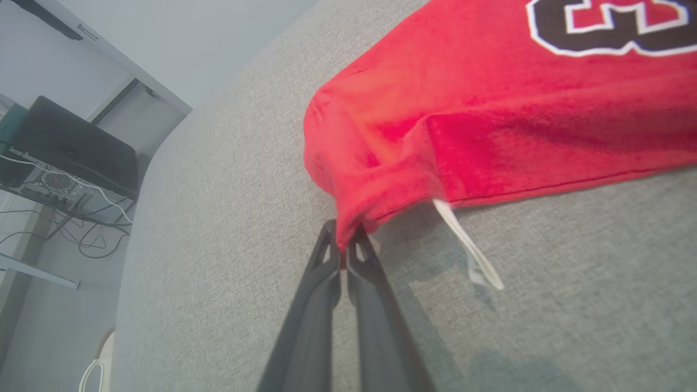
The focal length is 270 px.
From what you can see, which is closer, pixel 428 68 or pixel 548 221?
pixel 548 221

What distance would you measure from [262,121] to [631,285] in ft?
0.852

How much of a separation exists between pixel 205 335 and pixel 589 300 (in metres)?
0.209

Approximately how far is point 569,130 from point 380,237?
0.304 ft

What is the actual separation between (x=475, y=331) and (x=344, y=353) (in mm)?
62

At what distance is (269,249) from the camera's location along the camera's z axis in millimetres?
177

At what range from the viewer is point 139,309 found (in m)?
0.229

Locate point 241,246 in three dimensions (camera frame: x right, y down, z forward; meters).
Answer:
(-0.075, 0.040, 0.191)

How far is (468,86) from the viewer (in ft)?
0.404

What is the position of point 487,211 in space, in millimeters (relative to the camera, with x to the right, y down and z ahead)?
(65, 10, 126)

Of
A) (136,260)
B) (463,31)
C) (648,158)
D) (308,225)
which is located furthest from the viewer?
(136,260)

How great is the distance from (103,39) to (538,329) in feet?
2.448

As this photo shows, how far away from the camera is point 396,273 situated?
135 mm

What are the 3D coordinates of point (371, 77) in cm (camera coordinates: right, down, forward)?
(1.3, -6.4, 15.2)

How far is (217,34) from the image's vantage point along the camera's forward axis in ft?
1.793

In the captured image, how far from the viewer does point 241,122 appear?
26.9 centimetres

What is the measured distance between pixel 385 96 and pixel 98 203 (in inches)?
56.45

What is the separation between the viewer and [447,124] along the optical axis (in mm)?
108

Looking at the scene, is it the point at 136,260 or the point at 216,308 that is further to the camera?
the point at 136,260

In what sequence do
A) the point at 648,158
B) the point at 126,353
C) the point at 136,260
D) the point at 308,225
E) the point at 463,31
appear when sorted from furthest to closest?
the point at 136,260 → the point at 126,353 → the point at 308,225 → the point at 463,31 → the point at 648,158

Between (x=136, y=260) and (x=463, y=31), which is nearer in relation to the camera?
(x=463, y=31)

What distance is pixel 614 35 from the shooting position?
11.5 centimetres

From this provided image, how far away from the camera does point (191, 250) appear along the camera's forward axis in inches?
8.69
